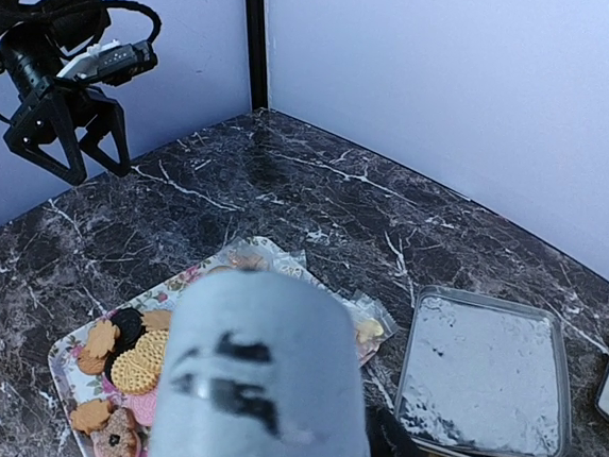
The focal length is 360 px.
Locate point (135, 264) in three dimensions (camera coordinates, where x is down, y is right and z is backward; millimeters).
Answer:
(45, -215, -429)

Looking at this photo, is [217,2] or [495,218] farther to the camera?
[217,2]

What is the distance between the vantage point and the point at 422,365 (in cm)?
33.1

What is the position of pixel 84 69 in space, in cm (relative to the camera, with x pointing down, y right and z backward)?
(-14.9, -20.2, -27.3)

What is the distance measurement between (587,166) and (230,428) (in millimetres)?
555

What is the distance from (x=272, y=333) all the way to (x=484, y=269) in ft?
1.438

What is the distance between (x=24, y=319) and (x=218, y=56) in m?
0.636

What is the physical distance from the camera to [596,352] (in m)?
0.326

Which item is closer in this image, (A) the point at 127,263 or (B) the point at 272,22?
(A) the point at 127,263

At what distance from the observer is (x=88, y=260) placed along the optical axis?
430 millimetres

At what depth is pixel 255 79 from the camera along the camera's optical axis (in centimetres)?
81.1

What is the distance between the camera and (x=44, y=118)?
9.55 inches

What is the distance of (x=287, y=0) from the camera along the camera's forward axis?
65.6 centimetres

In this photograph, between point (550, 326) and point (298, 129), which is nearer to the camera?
point (550, 326)

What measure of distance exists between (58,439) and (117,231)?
0.997ft

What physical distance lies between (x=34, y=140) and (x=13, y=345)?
0.815 ft

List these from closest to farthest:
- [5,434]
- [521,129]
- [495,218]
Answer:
[5,434] < [521,129] < [495,218]

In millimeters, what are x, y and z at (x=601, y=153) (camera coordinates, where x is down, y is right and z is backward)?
(-105, 410, -381)

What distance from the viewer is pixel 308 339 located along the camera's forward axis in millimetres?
70

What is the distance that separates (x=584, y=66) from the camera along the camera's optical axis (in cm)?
35.0

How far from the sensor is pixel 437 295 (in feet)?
1.311

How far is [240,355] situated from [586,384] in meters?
0.429

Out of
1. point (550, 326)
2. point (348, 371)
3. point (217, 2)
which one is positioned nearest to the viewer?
point (348, 371)
